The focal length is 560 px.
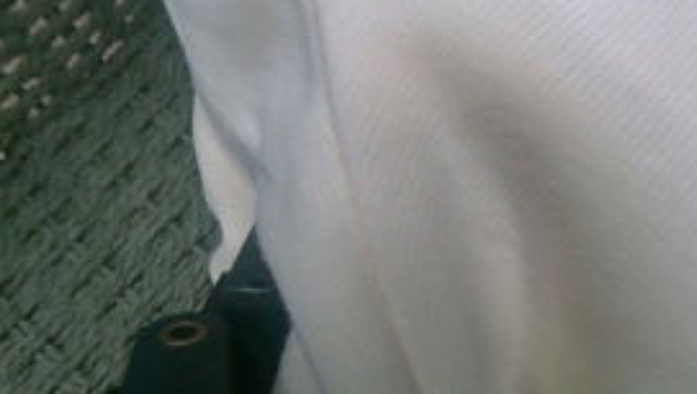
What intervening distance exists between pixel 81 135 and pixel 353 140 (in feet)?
0.49

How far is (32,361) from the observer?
15.9cm

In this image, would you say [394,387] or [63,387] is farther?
[63,387]

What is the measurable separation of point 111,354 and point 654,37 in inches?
6.04

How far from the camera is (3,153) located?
0.18 m

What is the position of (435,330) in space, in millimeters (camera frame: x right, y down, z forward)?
(9, 14, 58)

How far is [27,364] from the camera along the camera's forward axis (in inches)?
6.25

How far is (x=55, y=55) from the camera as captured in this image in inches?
6.48

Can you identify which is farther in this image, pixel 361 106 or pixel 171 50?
pixel 171 50

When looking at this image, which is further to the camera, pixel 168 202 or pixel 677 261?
pixel 168 202

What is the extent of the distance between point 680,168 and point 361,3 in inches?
1.43

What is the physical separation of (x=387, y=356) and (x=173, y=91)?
0.479 ft

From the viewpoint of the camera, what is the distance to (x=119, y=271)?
0.17m

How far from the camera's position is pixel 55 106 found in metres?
0.18

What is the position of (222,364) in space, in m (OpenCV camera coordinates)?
(-0.016, 0.021, 0.071)

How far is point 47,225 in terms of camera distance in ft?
0.56

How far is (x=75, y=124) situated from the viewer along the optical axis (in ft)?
0.59

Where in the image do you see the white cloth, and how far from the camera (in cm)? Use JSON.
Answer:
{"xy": [546, 178], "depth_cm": 5.6}
